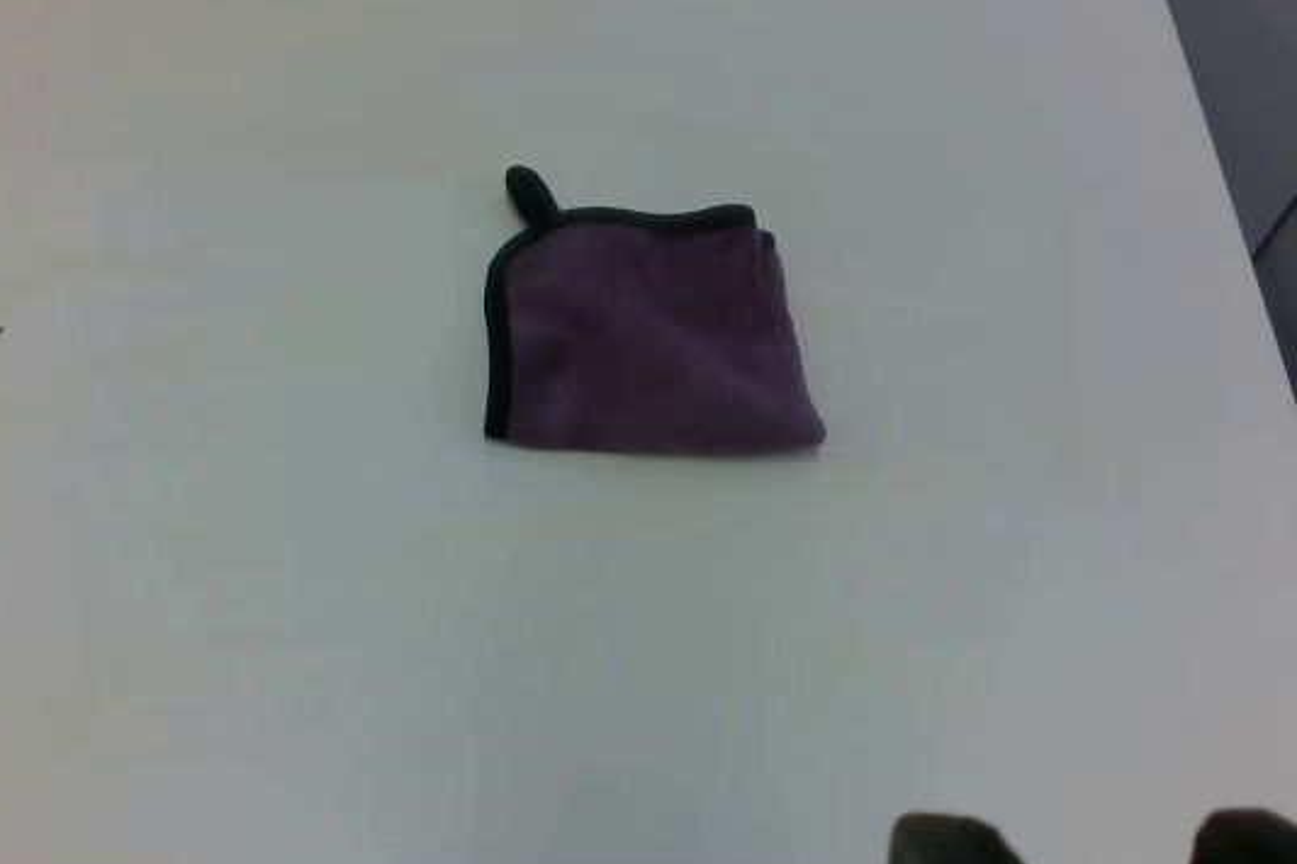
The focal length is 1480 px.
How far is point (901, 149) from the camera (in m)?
0.647
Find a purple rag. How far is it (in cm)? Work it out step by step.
Pixel: (653, 329)
Endpoints: (484, 305), (792, 322)
Size in the image = √((792 - 484)² + (322 - 305)²) = 308 px
Real size ≈ 12.1 cm
Distance from the camera = focal length × real size / size in the image = 1480 × 12.1 / 308 = 58.1 cm
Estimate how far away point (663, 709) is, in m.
0.514
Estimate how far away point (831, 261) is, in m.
0.615
